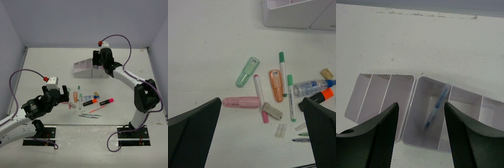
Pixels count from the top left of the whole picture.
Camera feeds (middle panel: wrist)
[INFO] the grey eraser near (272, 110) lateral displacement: right 2.1 cm
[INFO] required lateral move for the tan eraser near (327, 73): right
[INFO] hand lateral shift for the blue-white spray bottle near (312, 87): right 12.7 cm
